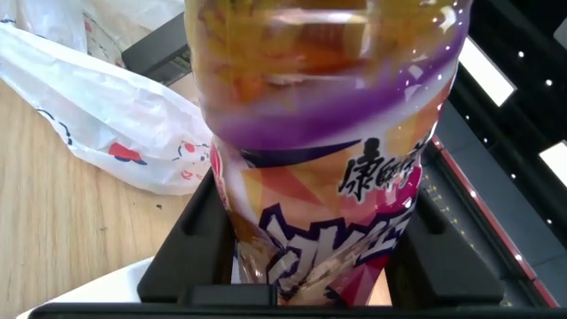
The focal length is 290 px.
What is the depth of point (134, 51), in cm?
32.2
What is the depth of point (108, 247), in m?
0.193
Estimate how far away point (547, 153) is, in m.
2.455
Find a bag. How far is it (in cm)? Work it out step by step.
Position in the image: (128, 125)
Edges: (70, 150), (116, 66)
Apparent size = √((116 − 70)² + (150 − 66)²) = 96 px
Actual size ≈ 6.4 cm
Distance from the camera = focal length × actual size ÷ apparent size = 290 × 6.4 ÷ 96 = 19.3 cm
